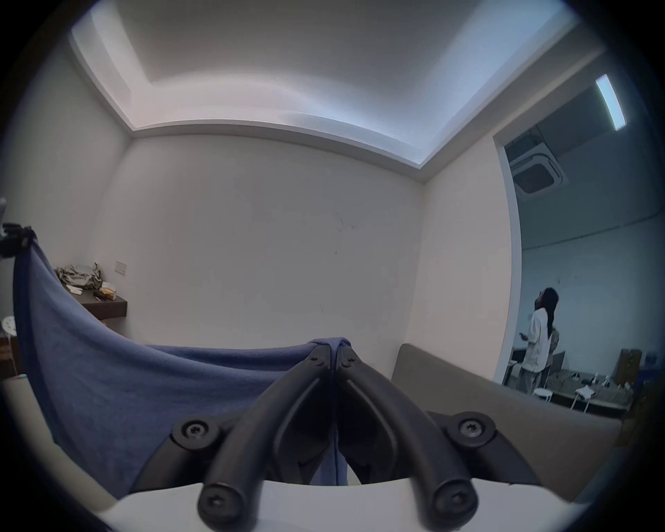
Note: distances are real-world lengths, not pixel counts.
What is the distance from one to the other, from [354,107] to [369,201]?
2.731ft

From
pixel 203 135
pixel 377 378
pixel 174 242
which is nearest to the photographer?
pixel 377 378

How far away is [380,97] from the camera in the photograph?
114.1cm

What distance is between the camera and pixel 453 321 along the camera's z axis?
0.966 meters

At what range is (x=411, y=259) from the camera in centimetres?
148.1

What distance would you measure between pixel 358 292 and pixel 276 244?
0.662 metres

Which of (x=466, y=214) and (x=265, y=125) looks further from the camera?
(x=265, y=125)

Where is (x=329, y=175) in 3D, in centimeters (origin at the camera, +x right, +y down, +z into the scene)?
(-2.3, -71.5, 143.6)

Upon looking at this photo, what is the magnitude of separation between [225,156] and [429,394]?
219.9 cm

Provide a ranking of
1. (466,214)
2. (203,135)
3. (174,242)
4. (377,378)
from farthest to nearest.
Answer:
(203,135)
(174,242)
(466,214)
(377,378)

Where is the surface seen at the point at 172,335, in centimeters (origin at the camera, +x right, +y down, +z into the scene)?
(-120.2, 52.1, 111.0)

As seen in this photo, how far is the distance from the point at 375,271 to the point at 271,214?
0.860m

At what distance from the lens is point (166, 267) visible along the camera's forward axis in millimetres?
1156

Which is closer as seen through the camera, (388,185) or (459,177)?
(459,177)

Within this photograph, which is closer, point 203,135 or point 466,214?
point 466,214

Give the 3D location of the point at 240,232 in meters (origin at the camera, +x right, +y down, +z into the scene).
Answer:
(-0.646, -0.237, 1.281)

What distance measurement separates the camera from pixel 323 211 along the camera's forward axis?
1396mm

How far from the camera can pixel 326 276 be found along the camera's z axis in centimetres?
135.1

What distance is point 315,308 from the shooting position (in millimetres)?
1317

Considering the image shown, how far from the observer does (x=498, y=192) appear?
0.757m

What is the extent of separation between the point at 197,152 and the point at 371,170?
1536 millimetres

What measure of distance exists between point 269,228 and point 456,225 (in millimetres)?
1265

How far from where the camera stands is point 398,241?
1.475 metres
